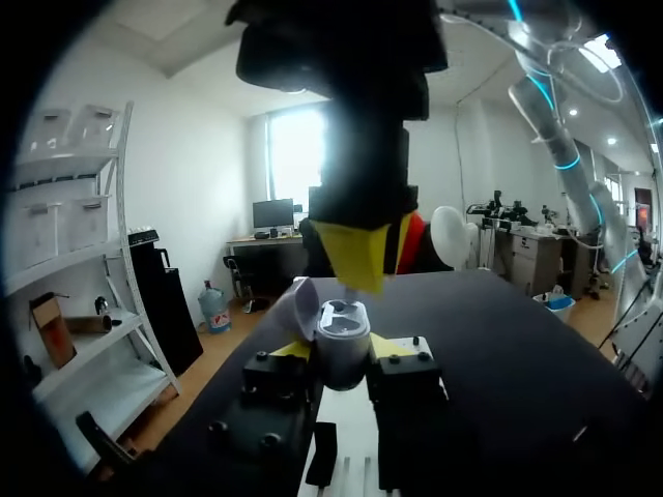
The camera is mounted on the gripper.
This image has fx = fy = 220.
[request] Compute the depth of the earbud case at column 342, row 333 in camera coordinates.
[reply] The earbud case at column 342, row 333 sits about 9.3 centimetres away.
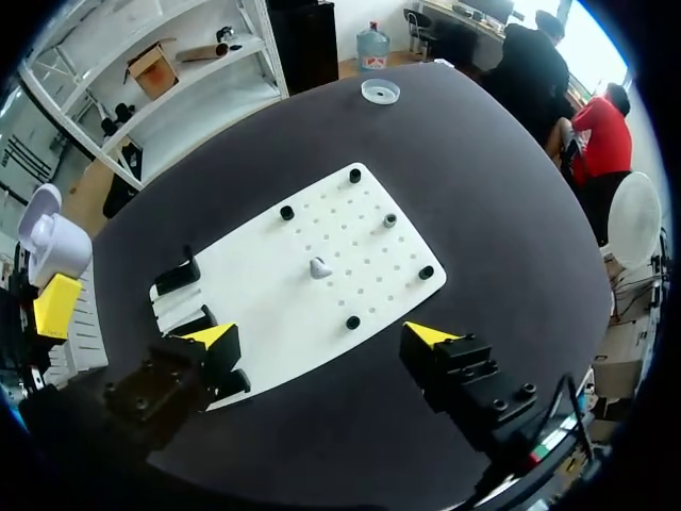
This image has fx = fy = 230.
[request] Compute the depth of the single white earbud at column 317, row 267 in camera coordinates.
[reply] The single white earbud at column 317, row 267 sits about 17.1 centimetres away.
